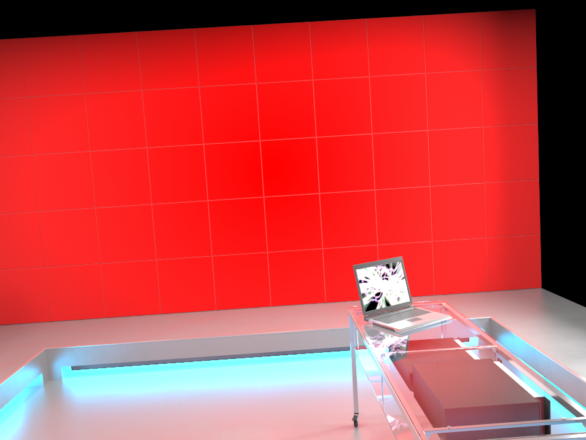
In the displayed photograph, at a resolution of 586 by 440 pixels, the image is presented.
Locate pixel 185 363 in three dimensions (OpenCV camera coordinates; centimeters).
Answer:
(-85, 114, 433)

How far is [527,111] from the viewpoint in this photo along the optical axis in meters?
4.88

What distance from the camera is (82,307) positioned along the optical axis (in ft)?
16.1

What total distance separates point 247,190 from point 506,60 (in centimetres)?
257

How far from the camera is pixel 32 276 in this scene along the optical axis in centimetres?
485

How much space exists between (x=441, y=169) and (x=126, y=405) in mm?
3234

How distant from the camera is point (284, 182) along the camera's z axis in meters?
4.86

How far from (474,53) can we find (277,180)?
81.5 inches

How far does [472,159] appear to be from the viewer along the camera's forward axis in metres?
4.91

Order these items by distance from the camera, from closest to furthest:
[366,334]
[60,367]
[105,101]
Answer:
[366,334]
[60,367]
[105,101]

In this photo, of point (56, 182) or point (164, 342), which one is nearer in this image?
point (164, 342)

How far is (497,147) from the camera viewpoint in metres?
4.91

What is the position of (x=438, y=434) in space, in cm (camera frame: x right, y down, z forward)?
(43, 63, 160)

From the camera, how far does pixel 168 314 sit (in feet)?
16.1

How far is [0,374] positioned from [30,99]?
2.37 meters

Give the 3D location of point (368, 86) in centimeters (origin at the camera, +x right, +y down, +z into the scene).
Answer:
(66, -117, 481)

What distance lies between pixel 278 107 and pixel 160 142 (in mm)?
1083

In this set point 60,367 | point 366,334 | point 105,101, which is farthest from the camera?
point 105,101

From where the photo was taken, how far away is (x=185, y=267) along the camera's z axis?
4.89m

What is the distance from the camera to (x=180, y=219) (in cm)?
485

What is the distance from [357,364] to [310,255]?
1.18m

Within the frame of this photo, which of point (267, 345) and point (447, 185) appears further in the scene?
point (447, 185)

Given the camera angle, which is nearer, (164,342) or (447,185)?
(164,342)
